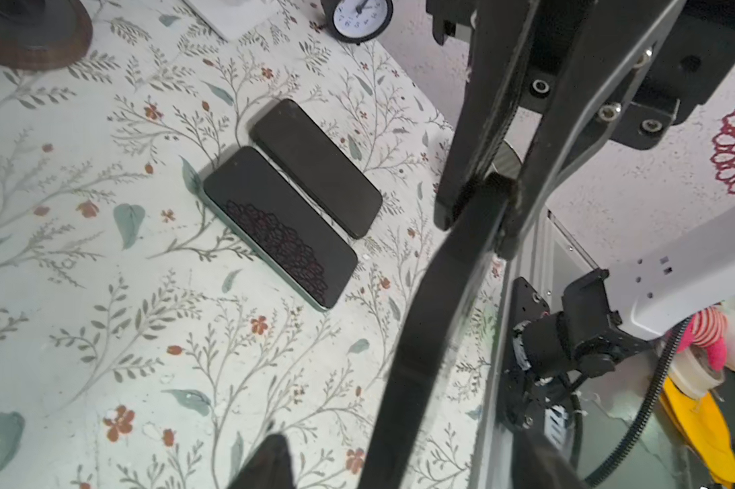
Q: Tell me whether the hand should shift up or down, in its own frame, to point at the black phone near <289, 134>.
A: Down
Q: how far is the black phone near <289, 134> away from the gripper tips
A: Around 0.390 m
